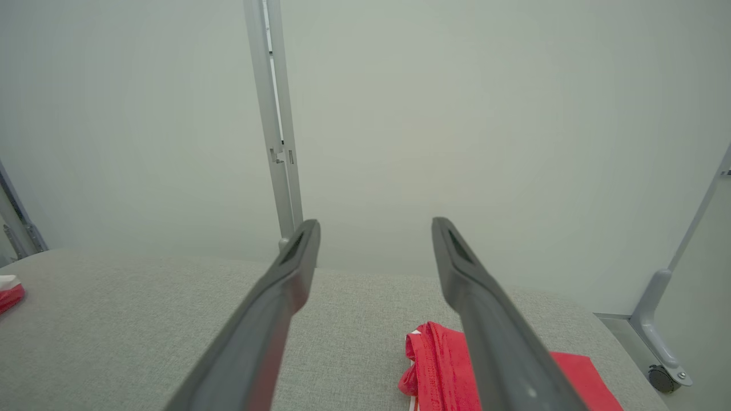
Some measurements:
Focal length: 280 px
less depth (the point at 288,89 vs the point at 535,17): the point at 535,17
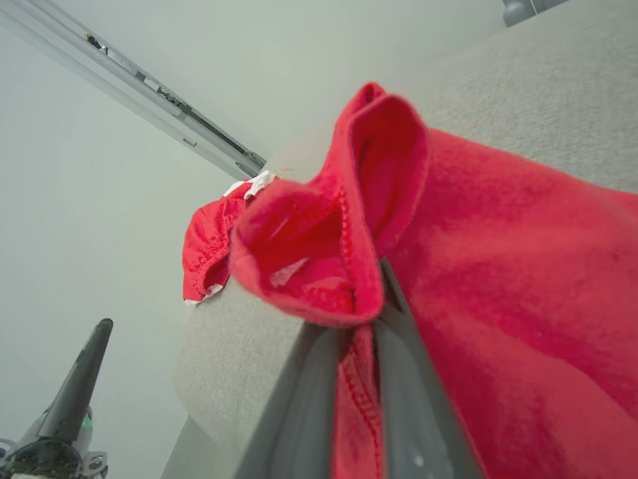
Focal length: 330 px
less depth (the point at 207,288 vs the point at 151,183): the point at 207,288
